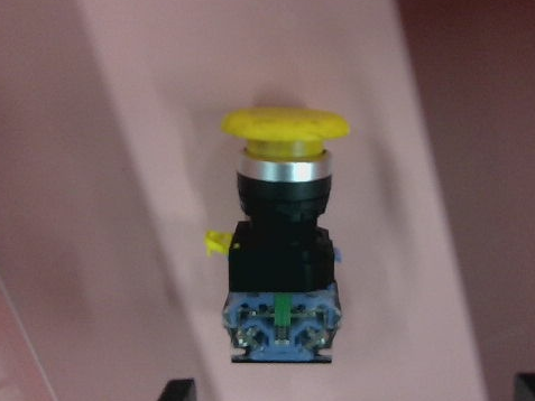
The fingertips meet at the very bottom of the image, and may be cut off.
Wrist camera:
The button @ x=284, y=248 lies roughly 0.048 m from the fingertips.
